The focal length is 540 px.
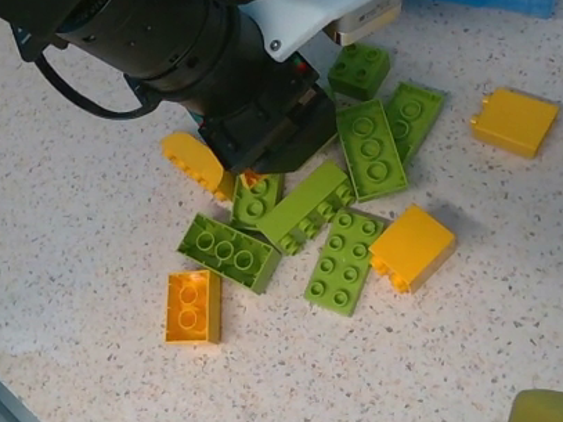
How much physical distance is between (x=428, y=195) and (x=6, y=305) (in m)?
0.34

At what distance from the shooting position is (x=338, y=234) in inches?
14.10

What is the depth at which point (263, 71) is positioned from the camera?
276 mm

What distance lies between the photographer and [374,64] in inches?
15.00

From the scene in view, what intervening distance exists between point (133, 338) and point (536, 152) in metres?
0.29

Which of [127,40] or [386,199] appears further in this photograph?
[386,199]

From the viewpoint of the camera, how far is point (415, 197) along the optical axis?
361 mm

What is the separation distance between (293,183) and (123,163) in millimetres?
148

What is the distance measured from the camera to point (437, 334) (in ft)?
1.08

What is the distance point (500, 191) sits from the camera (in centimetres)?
34.8

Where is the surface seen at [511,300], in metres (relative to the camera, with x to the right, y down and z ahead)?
(0.132, 0.052, 0.325)

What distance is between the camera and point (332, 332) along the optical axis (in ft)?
1.13

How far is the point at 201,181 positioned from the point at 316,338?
13.4 centimetres

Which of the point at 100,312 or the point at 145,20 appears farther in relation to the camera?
the point at 100,312

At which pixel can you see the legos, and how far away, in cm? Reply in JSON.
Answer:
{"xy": [305, 205], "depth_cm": 35.0}

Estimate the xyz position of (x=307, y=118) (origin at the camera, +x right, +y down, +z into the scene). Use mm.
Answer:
(14, -52, 306)

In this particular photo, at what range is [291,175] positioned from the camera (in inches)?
15.39

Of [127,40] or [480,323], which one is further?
[480,323]
